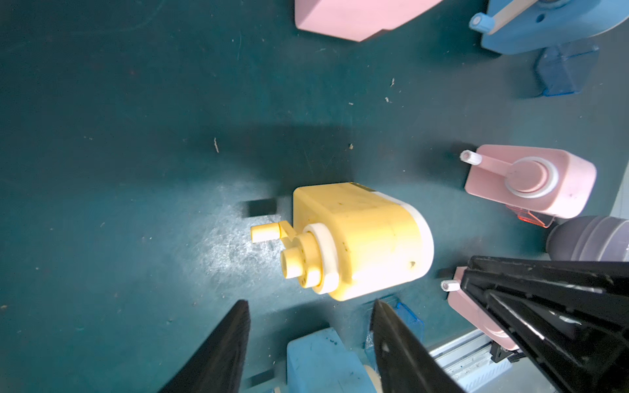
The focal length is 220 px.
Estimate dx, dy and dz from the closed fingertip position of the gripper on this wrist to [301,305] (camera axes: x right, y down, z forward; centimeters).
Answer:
(-0.9, 4.7, 10.8)

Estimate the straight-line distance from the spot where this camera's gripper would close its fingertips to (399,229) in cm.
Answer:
6.2

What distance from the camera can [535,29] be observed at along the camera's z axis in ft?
0.582

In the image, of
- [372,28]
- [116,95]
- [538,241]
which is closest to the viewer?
[116,95]

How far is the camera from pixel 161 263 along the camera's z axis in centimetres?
14.9

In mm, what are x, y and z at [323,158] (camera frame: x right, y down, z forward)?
(9, -26, 177)

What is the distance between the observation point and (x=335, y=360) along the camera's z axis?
18.6 cm

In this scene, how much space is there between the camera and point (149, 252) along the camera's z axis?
0.472ft

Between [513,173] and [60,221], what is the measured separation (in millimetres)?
337

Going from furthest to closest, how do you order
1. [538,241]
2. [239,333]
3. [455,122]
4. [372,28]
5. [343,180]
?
[538,241] → [455,122] → [343,180] → [372,28] → [239,333]

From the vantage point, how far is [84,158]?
121 millimetres

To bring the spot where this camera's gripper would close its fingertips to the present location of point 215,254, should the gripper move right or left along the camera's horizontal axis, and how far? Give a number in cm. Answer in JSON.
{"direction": "left", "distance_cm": 7.1}

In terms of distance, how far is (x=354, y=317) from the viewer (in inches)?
9.13

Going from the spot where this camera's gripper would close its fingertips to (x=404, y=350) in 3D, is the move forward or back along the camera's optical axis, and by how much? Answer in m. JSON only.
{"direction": "back", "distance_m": 0.027}

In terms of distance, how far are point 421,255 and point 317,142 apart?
10.2cm

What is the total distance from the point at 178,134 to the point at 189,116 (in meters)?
0.013

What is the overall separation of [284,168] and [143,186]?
0.089 m

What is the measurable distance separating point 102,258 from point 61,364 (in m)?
0.072

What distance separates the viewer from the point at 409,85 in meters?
0.193

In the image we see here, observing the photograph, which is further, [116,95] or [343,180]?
[343,180]

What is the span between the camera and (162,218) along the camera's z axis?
0.143m

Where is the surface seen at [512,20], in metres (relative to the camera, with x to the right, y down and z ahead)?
(0.169, -0.135, 0.184)

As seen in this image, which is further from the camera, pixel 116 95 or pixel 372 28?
pixel 372 28

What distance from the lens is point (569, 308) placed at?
0.366 feet

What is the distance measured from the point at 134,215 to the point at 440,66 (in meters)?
0.266

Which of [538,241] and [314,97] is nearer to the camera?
[314,97]

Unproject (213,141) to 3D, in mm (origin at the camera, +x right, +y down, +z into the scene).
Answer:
(-64, -31, 144)
